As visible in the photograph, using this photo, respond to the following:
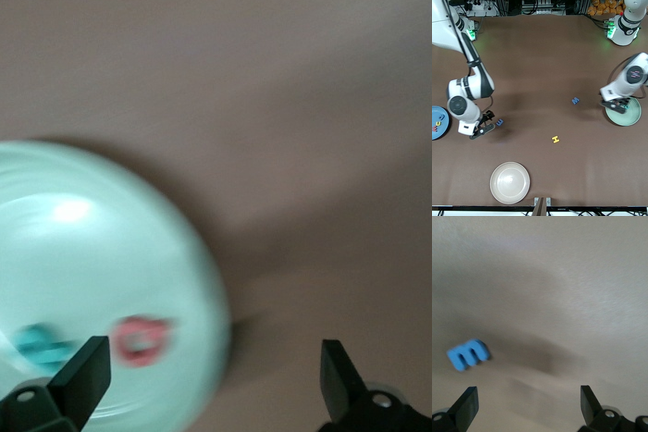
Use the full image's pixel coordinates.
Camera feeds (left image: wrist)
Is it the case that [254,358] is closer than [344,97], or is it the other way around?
[344,97]

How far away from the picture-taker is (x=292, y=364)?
224 mm

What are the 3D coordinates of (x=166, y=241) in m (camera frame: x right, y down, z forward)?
(-0.027, 0.014, 0.199)

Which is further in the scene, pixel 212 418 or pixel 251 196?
pixel 212 418

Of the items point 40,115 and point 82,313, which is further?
point 82,313

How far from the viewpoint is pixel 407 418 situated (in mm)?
96

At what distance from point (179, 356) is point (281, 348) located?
6.3 cm

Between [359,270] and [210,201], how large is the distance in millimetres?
97

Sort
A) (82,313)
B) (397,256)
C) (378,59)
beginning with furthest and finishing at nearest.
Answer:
1. (82,313)
2. (397,256)
3. (378,59)

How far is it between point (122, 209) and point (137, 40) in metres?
0.089

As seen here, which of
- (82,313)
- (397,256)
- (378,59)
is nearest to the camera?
(378,59)

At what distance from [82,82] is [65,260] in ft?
0.333

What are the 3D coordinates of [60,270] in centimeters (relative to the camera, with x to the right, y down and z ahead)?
(-9.3, 3.3, 21.9)

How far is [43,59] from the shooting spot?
7.71 inches

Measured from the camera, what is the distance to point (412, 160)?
0.190m

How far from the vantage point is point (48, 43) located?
0.194 meters

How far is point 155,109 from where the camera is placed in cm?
19.6

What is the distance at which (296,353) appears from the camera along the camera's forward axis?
0.728ft

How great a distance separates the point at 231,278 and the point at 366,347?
0.314 feet

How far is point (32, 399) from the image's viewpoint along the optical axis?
0.106 metres

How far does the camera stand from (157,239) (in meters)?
0.202

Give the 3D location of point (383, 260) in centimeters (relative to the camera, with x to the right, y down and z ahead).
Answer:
(9.8, 2.6, 20.3)

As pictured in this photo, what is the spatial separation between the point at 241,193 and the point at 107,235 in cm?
8.0
